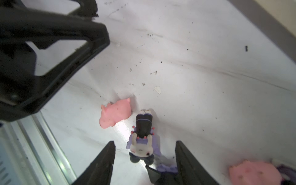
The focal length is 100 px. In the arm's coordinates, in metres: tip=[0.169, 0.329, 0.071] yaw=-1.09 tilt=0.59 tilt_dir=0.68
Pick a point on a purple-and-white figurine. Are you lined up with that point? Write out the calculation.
Purple-and-white figurine: pixel (143, 142)
Where the gripper would land: (146, 136)
Gap right in the image ≈ -0.003 m
Gap up in the image ≈ -0.008 m
Image right, in the arm's axes = (cos(yaw), sin(yaw)) = (cos(-1.09), sin(-1.09)) = (0.462, -0.887)
Image up, in the arm's axes = (-sin(yaw), cos(yaw)) = (0.887, 0.462)
Move = gap right × image right + gap up × image up = -0.003 × (0.462, -0.887) + (-0.008) × (0.887, 0.462) = (-0.008, -0.001) m
Target = tip + move = (0.169, 0.329) + (-0.008, -0.001) = (0.161, 0.328) m
Distance to move = √((-0.008)² + (-0.001)²) = 0.008 m
Lined up (within 0.02 m)? 0.008 < 0.02, so yes
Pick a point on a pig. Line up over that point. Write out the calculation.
Pig: pixel (114, 114)
Where the gripper would land: (146, 136)
Gap right in the image ≈ -0.041 m
Gap up in the image ≈ 0.023 m
Image right, in the arm's axes = (cos(yaw), sin(yaw)) = (cos(-1.09), sin(-1.09)) = (0.462, -0.887)
Image up, in the arm's axes = (-sin(yaw), cos(yaw)) = (0.887, 0.462)
Move = gap right × image right + gap up × image up = -0.041 × (0.462, -0.887) + 0.023 × (0.887, 0.462) = (0.001, 0.047) m
Target = tip + move = (0.169, 0.329) + (0.001, 0.047) = (0.170, 0.376) m
Distance to move = √(0.001² + 0.047²) = 0.047 m
Already lined up (within 0.02 m)? 0.047 ≥ 0.02, so no
